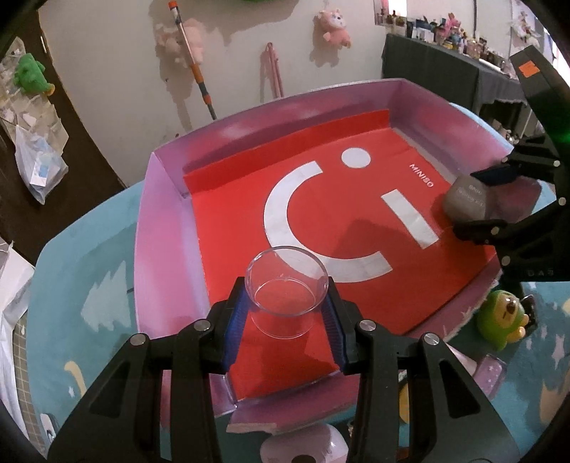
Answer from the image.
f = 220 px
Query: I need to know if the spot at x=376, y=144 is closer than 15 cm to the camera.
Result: Nope
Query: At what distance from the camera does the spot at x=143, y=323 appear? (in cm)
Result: 8.4 cm
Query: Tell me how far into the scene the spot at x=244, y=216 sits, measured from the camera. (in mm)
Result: 198 mm
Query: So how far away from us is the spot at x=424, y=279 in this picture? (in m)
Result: 0.138 m
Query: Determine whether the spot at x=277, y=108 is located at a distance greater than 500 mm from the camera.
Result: Nope
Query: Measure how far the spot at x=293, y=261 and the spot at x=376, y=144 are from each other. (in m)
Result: 0.180 m
